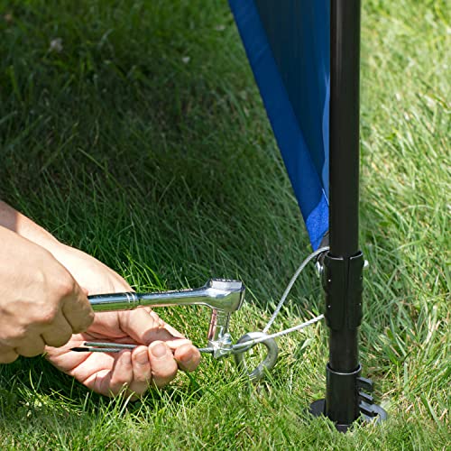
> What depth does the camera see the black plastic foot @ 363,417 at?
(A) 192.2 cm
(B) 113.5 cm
B
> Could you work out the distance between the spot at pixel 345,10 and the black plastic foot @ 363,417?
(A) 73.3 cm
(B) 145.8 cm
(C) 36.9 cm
C
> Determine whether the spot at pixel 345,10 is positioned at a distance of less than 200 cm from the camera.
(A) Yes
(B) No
A
